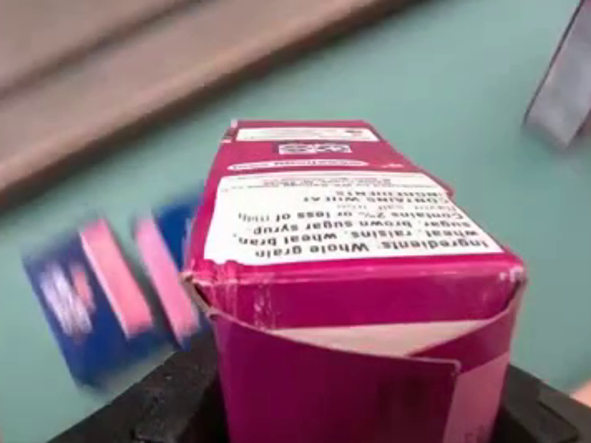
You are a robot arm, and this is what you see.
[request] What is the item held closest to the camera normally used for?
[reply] It is a small carton normally used to hold and store a food product.
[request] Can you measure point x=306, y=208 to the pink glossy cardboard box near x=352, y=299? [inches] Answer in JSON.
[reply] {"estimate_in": 0.8}
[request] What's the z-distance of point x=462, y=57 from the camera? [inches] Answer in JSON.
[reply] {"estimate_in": 18.0}
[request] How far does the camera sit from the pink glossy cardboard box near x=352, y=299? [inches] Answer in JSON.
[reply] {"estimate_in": 2.3}
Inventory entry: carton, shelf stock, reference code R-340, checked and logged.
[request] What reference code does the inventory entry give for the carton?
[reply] R-340
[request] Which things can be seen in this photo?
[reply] A magenta box with a printed label, a blurry blue and pink object, a green surface, a brown edge and a blurry grey object are in view.
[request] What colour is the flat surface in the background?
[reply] The surface is a muted green.
